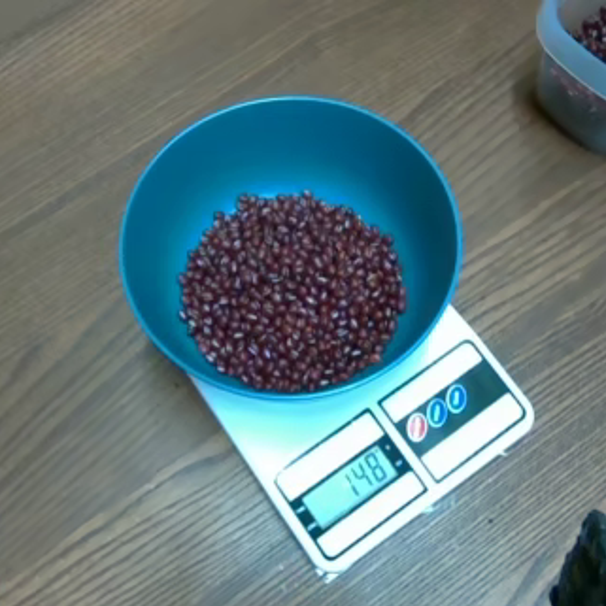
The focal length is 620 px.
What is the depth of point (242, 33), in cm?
48.6
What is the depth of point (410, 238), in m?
0.347
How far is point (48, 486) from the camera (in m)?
0.364
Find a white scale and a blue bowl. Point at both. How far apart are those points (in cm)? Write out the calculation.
White scale: pixel (359, 454), depth ≈ 34.4 cm
Blue bowl: pixel (284, 144), depth ≈ 35.1 cm
Offset in the image plane ≈ 18.1 cm
Depth offset = 35.1 - 34.4 = 0.7 cm
Distance = √(offset in the image plane² + depth offset²) = √(18.1² + 0.7²) = 18.1 cm
